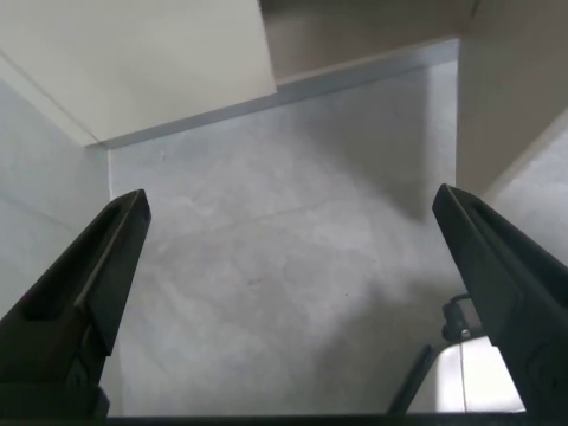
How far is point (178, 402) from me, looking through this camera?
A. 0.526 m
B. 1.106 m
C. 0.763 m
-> C
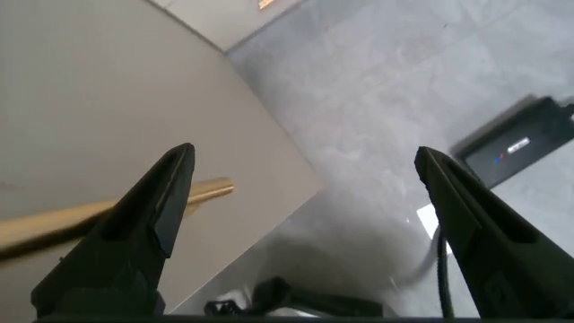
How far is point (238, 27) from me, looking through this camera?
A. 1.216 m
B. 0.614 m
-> B
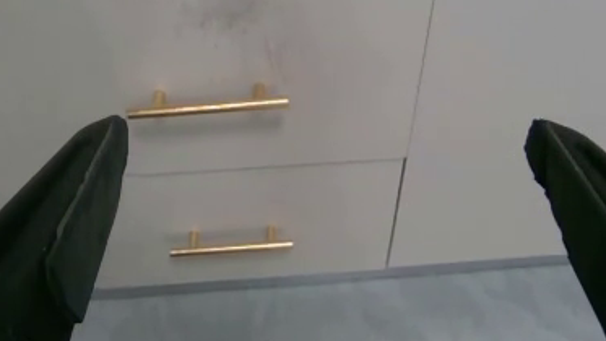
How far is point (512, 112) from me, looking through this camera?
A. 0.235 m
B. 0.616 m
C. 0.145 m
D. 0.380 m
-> B
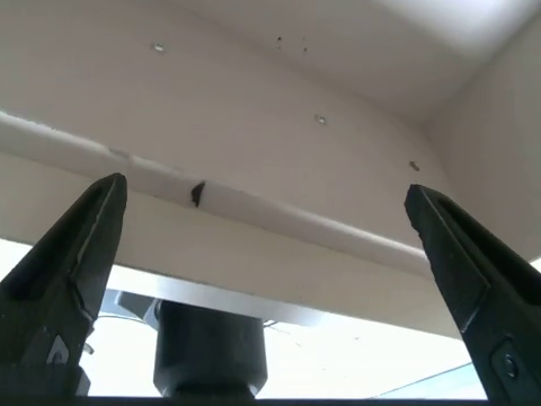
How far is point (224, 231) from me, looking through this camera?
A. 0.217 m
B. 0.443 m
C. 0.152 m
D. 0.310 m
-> C
